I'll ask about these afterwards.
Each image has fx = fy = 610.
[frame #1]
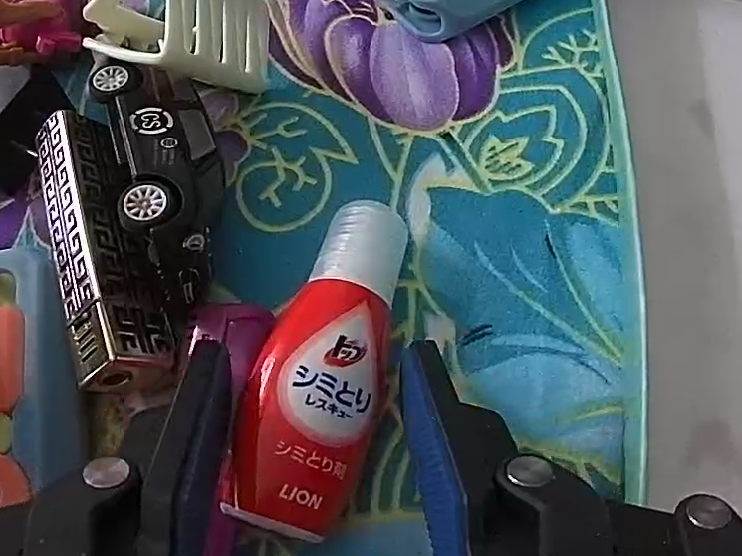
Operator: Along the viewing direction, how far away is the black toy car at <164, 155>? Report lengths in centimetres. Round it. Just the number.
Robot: 14
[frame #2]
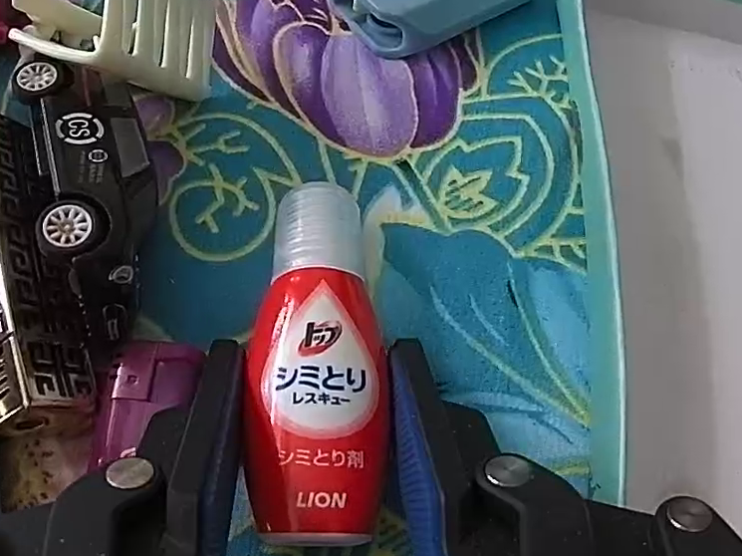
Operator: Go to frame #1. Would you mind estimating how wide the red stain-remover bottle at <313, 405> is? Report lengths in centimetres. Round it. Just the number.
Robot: 3
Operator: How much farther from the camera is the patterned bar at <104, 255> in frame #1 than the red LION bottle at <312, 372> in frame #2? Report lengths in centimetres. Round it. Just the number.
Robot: 3
